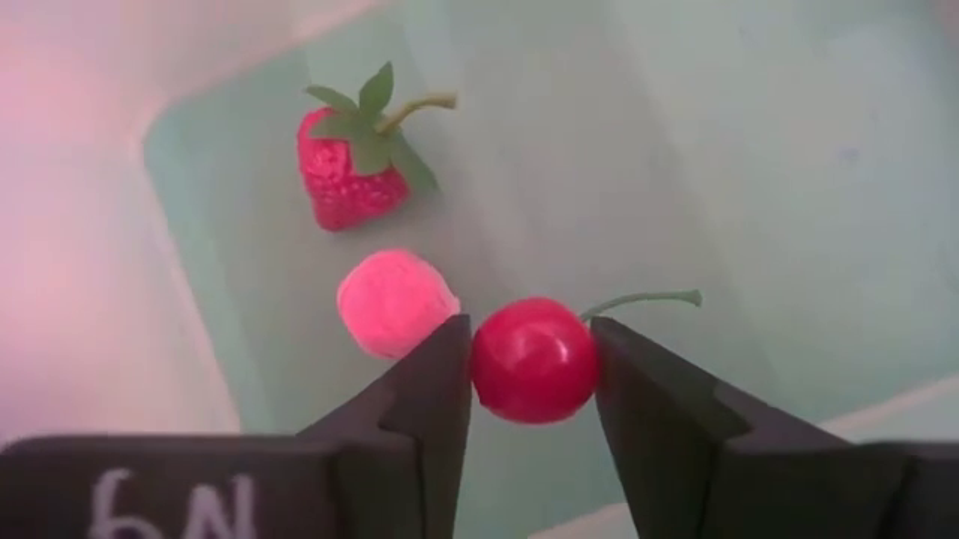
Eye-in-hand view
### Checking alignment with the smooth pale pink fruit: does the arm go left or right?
Left.

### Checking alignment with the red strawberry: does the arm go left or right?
Left.

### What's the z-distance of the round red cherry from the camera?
0.096 m.

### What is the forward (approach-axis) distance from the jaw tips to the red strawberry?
0.029 m.

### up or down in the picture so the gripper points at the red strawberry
Up.

